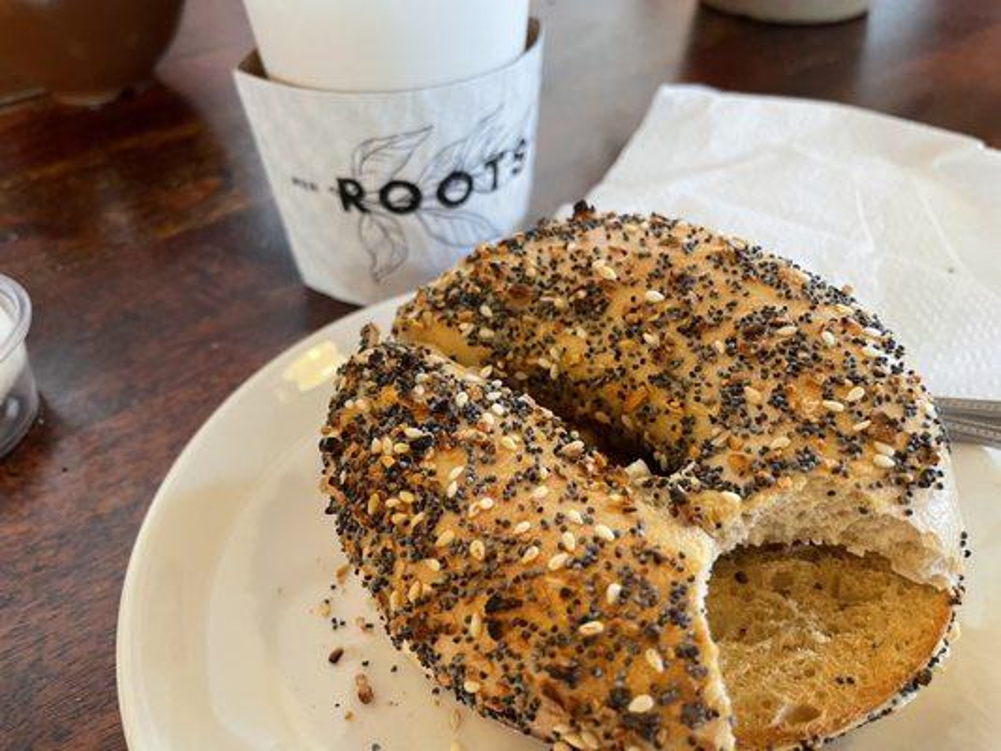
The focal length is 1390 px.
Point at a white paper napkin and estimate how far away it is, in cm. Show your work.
Pixel: (842, 211)
Edges: (646, 117), (1000, 290)
Span in pixels = √((1000 − 646)² + (290 − 117)²) = 394 px
Actual span ≈ 11.1 cm
Depth = focal length × actual span / span in pixels = 1390 × 11.1 / 394 = 39.2 cm
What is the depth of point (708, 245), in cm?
30.9
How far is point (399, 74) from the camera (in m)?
0.320
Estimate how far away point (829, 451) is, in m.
0.271
